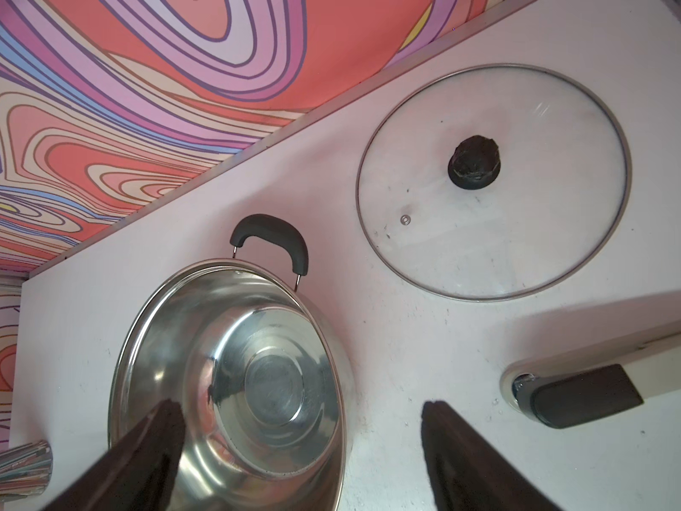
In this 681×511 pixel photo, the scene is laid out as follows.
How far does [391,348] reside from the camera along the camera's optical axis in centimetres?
32.2

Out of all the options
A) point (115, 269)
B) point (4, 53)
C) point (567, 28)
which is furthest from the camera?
point (115, 269)

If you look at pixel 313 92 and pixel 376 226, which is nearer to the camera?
pixel 376 226

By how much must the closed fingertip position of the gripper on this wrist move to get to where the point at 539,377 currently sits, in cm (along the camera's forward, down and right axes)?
(15.1, 4.0, 16.6)

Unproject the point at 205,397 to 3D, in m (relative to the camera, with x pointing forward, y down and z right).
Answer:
(0.365, 0.177, -0.182)

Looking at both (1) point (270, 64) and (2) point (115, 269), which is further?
(2) point (115, 269)

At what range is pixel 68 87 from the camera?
311mm

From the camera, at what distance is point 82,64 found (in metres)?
0.30

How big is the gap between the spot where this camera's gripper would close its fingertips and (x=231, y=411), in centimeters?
32.6

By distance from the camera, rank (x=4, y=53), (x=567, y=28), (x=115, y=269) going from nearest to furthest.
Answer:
(x=4, y=53) → (x=567, y=28) → (x=115, y=269)

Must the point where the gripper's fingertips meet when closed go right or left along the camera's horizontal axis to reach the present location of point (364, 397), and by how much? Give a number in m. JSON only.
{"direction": "right", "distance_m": 0.035}

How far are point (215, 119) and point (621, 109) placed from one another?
0.47m

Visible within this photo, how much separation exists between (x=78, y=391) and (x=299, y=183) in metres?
0.51

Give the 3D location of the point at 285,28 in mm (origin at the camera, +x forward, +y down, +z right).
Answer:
(338, -255, -68)

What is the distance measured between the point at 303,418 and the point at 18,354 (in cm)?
66.7

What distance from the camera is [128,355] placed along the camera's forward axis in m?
0.30

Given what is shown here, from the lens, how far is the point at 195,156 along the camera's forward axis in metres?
0.46

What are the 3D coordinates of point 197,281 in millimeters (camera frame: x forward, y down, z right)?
(295, 26, -156)

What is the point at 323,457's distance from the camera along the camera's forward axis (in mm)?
305

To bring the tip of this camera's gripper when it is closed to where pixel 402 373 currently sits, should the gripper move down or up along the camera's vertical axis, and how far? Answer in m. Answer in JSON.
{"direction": "down", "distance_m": 0.067}

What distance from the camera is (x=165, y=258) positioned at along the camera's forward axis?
0.45 meters

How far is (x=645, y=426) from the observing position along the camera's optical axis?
0.840 feet

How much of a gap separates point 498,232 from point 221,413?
388 millimetres

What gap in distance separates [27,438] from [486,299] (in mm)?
790

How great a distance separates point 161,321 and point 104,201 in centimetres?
32.4

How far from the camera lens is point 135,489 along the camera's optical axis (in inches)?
2.58

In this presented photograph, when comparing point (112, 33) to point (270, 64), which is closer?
point (112, 33)
